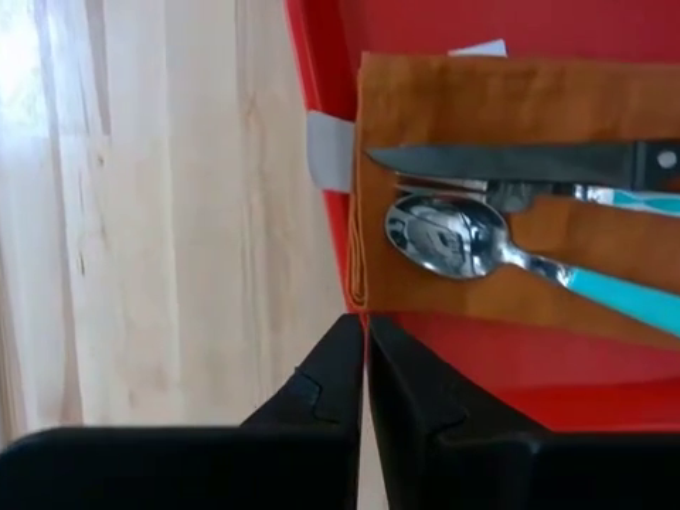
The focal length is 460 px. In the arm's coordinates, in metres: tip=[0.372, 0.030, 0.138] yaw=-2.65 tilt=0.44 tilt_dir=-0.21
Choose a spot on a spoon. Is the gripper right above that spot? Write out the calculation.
Spoon: pixel (448, 233)
Spot straight below the gripper: (429, 287)
Gap right in the image: about 0.009 m
Gap up in the image: about 0.025 m
Image right, in the arm's axes = (cos(yaw), sin(yaw)) = (cos(-2.65), sin(-2.65)) = (-0.882, -0.472)
Image up, in the arm's axes = (-sin(yaw), cos(yaw)) = (0.472, -0.882)
Move = gap right * image right + gap up * image up = 0.009 * (-0.882, -0.472) + 0.025 * (0.472, -0.882) = (0.004, -0.026) m
Goal = tip + move = (0.372, 0.030) + (0.004, -0.026) = (0.376, 0.004) m
Distance to move = sqrt(0.004^2 + (-0.026)^2) = 0.026 m
Lined up (within 0.02 m)? 0.026 >= 0.02, so no
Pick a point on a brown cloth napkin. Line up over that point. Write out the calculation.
Brown cloth napkin: pixel (435, 99)
Spot straight below the gripper: (429, 287)
Gap right in the image: about 0.003 m
Gap up in the image: about 0.079 m
Image right, in the arm's axes = (cos(yaw), sin(yaw)) = (cos(-2.65), sin(-2.65)) = (-0.882, -0.472)
Image up, in the arm's axes = (-sin(yaw), cos(yaw)) = (0.472, -0.882)
Move = gap right * image right + gap up * image up = 0.003 * (-0.882, -0.472) + 0.079 * (0.472, -0.882) = (0.035, -0.071) m
Goal = tip + move = (0.372, 0.030) + (0.035, -0.071) = (0.407, -0.041) m
Distance to move = sqrt(0.035^2 + (-0.071)^2) = 0.079 m
Lined up before the move (within 0.02 m)? 0.079 >= 0.02, so no
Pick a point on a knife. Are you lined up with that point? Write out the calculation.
Knife: pixel (628, 165)
Spot straight below the gripper: (429, 287)
Gap right in the image: about 0.072 m
Gap up in the image: about 0.049 m
Image right, in the arm's axes = (cos(yaw), sin(yaw)) = (cos(-2.65), sin(-2.65)) = (-0.882, -0.472)
Image up, in the arm's axes = (-sin(yaw), cos(yaw)) = (0.472, -0.882)
Move = gap right * image right + gap up * image up = 0.072 * (-0.882, -0.472) + 0.049 * (0.472, -0.882) = (-0.040, -0.077) m
Goal = tip + move = (0.372, 0.030) + (-0.040, -0.077) = (0.332, -0.047) m
Distance to move = sqrt((-0.040)^2 + (-0.077)^2) = 0.087 m
Lined up (within 0.02 m)? 0.087 >= 0.02, so no
